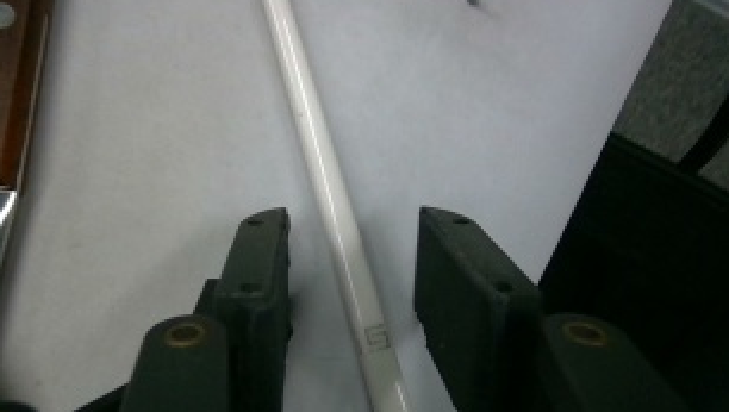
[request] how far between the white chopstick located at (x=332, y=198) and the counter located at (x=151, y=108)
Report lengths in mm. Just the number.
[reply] 47
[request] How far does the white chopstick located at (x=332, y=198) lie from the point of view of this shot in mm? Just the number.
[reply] 117
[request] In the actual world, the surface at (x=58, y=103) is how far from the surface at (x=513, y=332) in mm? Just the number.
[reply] 107
